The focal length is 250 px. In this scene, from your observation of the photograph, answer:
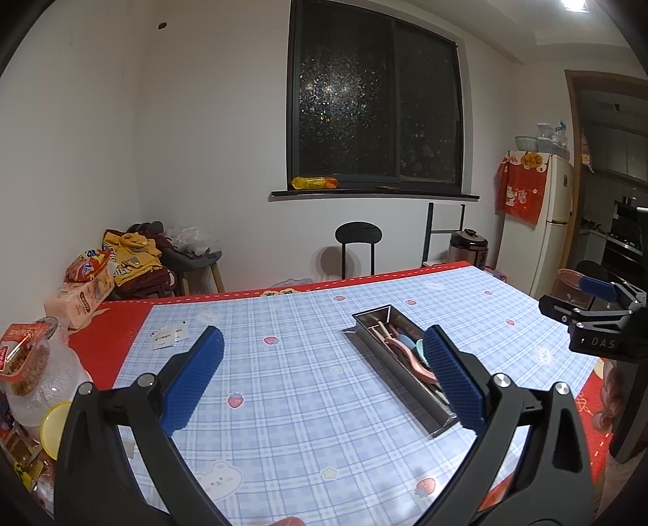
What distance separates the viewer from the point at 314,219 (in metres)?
1.40

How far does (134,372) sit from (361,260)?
1.36 metres

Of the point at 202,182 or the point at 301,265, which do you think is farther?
the point at 301,265

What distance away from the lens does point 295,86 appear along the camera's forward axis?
119.0 cm

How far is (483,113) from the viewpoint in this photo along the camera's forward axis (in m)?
1.45

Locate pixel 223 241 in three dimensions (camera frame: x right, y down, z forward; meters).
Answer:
(-0.545, -0.099, 1.281)

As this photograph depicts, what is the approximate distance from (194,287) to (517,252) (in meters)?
2.30

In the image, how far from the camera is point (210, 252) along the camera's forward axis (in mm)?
1047

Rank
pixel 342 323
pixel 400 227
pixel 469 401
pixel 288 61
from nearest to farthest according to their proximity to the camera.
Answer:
pixel 469 401 < pixel 342 323 < pixel 288 61 < pixel 400 227

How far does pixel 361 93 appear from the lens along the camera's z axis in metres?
1.33

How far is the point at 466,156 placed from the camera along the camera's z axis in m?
1.65

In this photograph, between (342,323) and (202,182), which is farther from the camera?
(202,182)

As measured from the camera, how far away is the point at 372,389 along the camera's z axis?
349 mm

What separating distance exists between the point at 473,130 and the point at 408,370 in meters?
1.96

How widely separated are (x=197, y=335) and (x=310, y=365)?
251mm

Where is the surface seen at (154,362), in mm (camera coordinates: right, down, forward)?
(-322, 195, 365)

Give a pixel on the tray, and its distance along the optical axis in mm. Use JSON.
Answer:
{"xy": [399, 378], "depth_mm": 360}

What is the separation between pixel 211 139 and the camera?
109.3cm
